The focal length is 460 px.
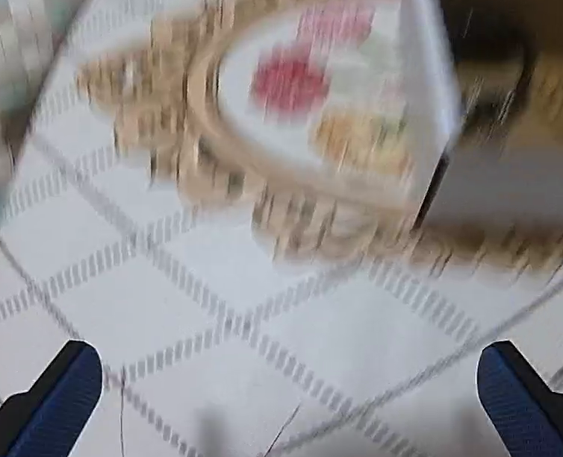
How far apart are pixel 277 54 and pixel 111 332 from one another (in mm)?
174

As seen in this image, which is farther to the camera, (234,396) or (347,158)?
(347,158)

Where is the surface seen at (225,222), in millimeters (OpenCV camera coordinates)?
(-26, -3, 214)

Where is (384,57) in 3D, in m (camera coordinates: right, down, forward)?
(0.058, -0.097, 0.242)

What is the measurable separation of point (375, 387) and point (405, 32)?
174 mm

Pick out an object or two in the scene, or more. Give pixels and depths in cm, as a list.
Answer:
- gold floral medallion [207, 107]: 24.0 cm

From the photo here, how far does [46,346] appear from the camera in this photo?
0.20m

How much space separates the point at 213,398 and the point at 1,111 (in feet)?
0.79

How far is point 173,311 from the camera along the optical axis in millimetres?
200

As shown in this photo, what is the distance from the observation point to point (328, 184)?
216 millimetres

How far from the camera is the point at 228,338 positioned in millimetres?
194

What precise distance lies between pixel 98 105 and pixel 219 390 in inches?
6.91

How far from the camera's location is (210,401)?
7.25 inches

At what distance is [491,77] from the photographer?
0.23 meters

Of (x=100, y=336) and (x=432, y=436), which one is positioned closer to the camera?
(x=432, y=436)

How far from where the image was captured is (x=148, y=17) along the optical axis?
10.79 inches

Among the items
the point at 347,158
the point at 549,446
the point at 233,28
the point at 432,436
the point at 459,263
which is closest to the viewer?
the point at 549,446

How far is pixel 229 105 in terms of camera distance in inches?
9.40
